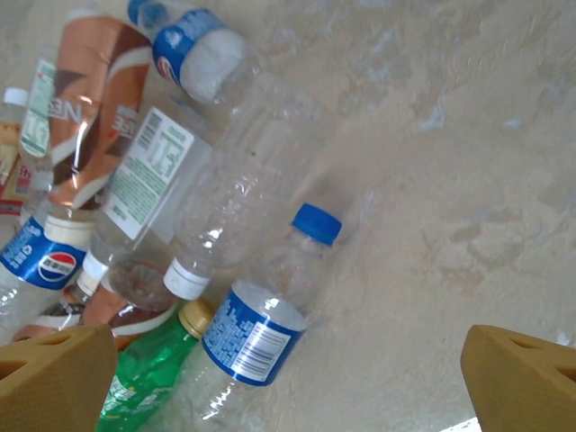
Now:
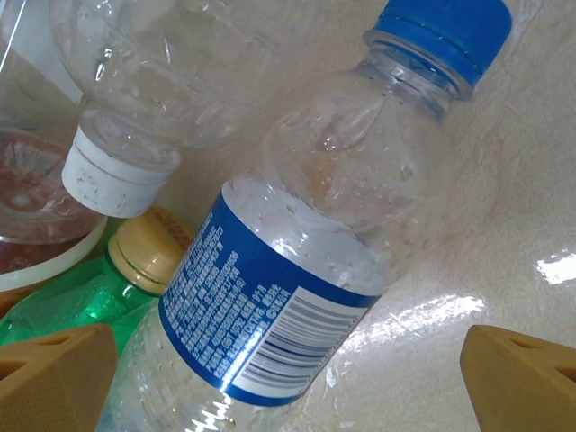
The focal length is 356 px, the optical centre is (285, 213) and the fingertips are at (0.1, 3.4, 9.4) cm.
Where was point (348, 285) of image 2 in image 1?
[280, 323]
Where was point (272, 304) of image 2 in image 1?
[247, 329]
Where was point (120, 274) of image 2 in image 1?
[184, 329]
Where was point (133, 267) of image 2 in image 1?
[190, 325]
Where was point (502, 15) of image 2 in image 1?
[334, 221]
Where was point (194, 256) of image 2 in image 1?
[218, 313]
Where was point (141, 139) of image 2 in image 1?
[200, 264]
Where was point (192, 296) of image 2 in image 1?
[216, 329]
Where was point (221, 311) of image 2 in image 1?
[227, 334]
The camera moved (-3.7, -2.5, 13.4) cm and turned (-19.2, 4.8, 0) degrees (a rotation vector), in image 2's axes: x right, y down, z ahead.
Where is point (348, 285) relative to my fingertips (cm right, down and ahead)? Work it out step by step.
Match in image 1: (280, 323)
Lens distortion: small
Without the rotation = (280, 323) rotated by (19.2, -4.8, 0) degrees = (251, 201)
Shift in x = 251 - 348 = -97 px
Pixels from centre = 251 - 285 = -34 px
Depth = (focal length * move right - pixels from centre * move ahead) / shift = (356 * (-3.7) - (-34) * 13.4) / (-97) = (-1317.2 - (-455.6)) / (-97) = -861.6 / (-97) = 8.9 cm
Right of the camera = (x - centre x) * depth / focal length = (348 - 285) * 8.9 / 356 = 1.6 cm
Down from the camera = (y - centre y) * depth / focal length = (285 - 213) * 8.9 / 356 = 1.8 cm
Offset = (right, down, depth) - fingertips = (1.6, 1.8, 8.9) - (0.1, 3.4, 9.4) = (1.5, -1.6, -0.5) cm
Between the fingers? maybe
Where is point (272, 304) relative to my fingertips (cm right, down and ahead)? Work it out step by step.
Match in image 1: (247, 329)
Lens distortion: small
Without the rotation = (247, 329) rotated by (19.2, -4.8, 0) degrees = (219, 206)
Shift in y = 206 - 304 = -98 px
Pixels from centre = 206 - 213 = -7 px
Depth = (focal length * move down - pixels from centre * move ahead) / shift = (356 * (-2.5) - (-7) * 13.4) / (-98) = (-890 - (-93.8)) / (-98) = -796.2 / (-98) = 8.1 cm
Right of the camera = (x - centre x) * depth / focal length = (272 - 285) * 8.1 / 356 = -0.3 cm
Down from the camera = (y - centre y) * depth / focal length = (304 - 213) * 8.1 / 356 = 2.1 cm
Offset = (right, down, depth) - fingertips = (-0.3, 2.1, 8.1) - (0.1, 3.4, 9.4) = (-0.4, -1.3, -1.3) cm
Between the fingers? maybe
